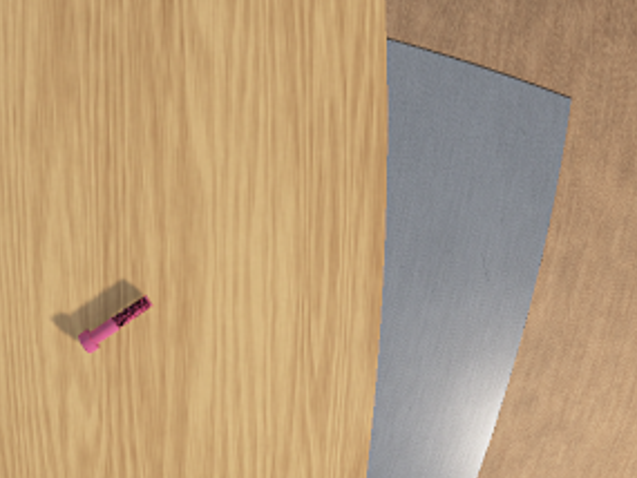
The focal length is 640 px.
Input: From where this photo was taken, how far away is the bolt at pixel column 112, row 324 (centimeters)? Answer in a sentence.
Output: The bolt at pixel column 112, row 324 sits 32.2 cm from the camera.
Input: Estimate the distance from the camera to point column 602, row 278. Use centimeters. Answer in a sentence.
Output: Measured from the camera, point column 602, row 278 is 122.5 cm away.
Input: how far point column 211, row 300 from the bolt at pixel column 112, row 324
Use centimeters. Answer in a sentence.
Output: As the crow flies, point column 211, row 300 to the bolt at pixel column 112, row 324 is 5.5 cm.
